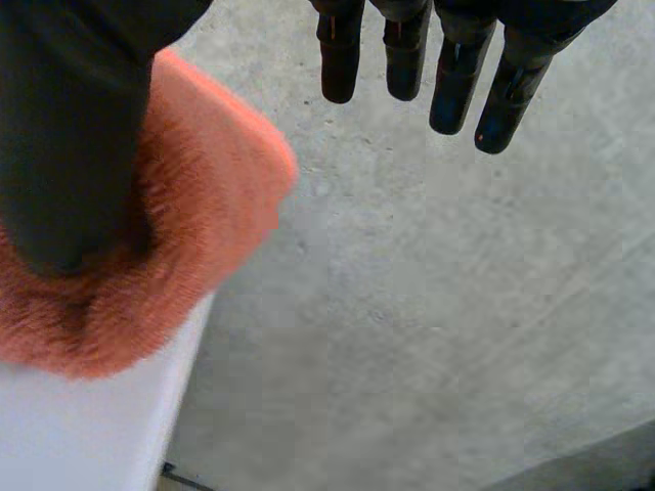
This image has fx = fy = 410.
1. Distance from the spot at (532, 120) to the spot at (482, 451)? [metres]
0.673 m.
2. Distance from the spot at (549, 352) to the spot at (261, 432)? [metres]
0.548 m.
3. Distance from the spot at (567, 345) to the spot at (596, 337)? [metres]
0.050 m.
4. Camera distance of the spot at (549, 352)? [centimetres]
70.8 cm.
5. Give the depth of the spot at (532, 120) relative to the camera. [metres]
0.517 m.
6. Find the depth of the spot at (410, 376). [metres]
0.717 m.
